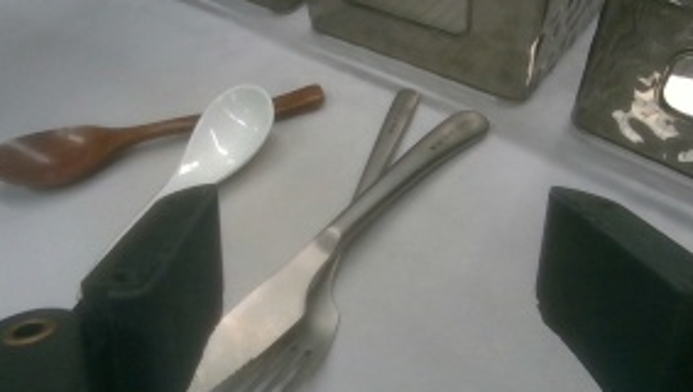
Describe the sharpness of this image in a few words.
Slightly soft and grainy.
how much further is point [175, 82] than point [554, 1] from the cam
I need it in millimetres.
approximately 83 millimetres
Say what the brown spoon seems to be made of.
The brown spoon seems to be made of wood.
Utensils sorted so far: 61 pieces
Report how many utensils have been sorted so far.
So far, 61 pieces have been sorted.
How far back from the lens is point [248, 74] in millimetres?
approximately 323 millimetres
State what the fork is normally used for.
A fork is normally used for picking up and eating food.
Give me the range from the camera to point [353, 84]. I need it in millimetres.
approximately 307 millimetres
If you measured from the camera, would point [410, 91] or the knife located at [353, 221] be closer?
the knife located at [353, 221]
